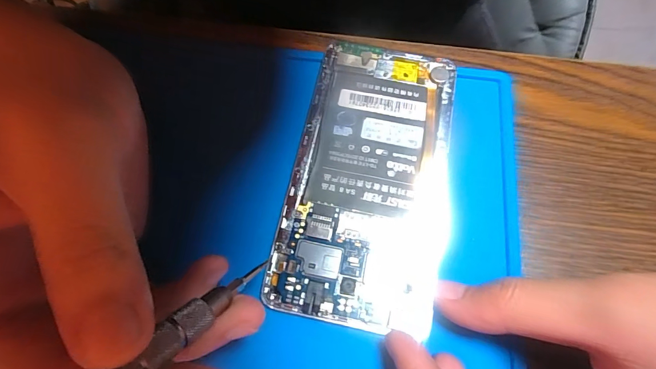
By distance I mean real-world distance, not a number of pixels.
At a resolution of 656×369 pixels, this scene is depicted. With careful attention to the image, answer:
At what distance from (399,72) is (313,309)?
126 mm

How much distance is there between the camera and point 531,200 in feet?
0.583

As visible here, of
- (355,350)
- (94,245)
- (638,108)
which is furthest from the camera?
(638,108)

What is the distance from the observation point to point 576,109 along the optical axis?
195 millimetres

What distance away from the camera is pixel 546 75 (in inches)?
8.02

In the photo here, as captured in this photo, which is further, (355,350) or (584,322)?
(355,350)

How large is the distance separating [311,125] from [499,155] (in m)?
0.095

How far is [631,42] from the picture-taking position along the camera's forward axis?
1257 millimetres

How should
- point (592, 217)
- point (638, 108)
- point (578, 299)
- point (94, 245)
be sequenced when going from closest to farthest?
point (94, 245), point (578, 299), point (592, 217), point (638, 108)

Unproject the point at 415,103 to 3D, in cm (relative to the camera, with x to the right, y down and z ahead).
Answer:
(4.5, -4.1, 18.8)

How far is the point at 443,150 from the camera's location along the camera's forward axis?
0.178m

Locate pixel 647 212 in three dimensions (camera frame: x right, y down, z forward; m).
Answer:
(0.151, 0.013, 0.175)

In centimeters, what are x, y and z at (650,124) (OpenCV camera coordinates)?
(16.7, -3.1, 19.2)

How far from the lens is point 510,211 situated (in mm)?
171

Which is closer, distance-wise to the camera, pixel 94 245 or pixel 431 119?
pixel 94 245

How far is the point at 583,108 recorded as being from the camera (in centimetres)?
19.5

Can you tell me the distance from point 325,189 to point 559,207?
11.2cm

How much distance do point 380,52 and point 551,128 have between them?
3.83 inches

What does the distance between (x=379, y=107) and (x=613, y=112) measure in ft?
0.407

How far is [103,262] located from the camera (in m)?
0.095

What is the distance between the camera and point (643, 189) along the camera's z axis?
0.179m

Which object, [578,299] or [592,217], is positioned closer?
[578,299]

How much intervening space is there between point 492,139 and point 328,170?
0.088m
